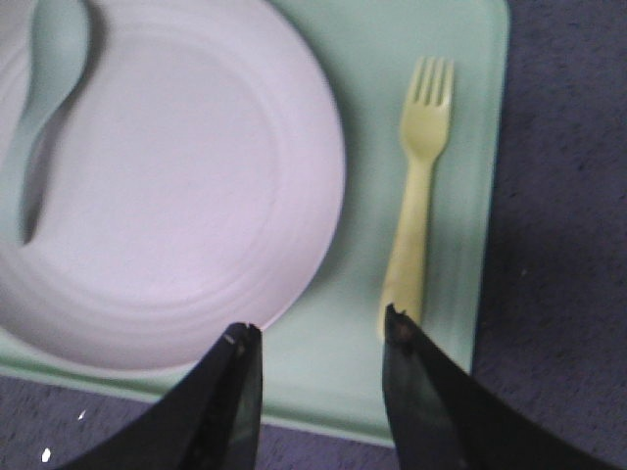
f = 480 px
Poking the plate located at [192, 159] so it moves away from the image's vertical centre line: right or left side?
right
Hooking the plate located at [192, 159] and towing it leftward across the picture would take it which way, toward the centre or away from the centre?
away from the centre
